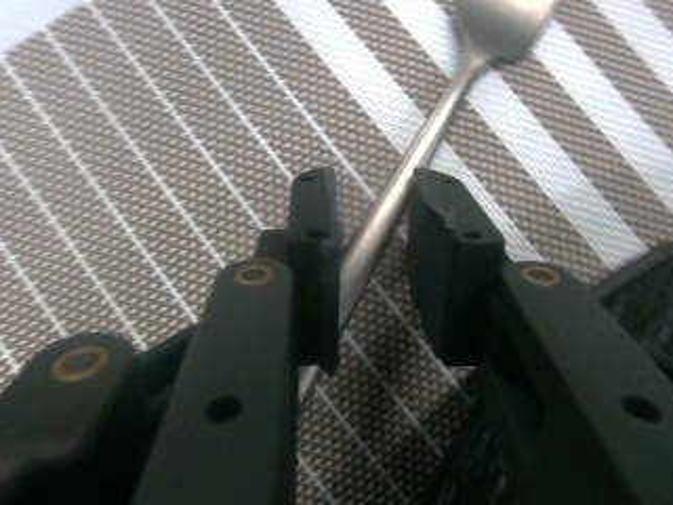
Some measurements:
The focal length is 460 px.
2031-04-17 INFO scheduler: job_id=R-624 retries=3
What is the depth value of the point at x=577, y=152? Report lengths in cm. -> ~11.3 centimetres
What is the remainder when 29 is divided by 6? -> The remainder when 29 is divided by 6 is 5.
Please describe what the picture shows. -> The picture shows the dark jaws of a gripper on either side of a metal utensil that lies on a striped woven surface.
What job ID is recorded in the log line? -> R-624
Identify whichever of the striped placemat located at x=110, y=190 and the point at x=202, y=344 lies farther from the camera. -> The striped placemat located at x=110, y=190
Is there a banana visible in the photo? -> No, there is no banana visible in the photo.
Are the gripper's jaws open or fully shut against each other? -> Open
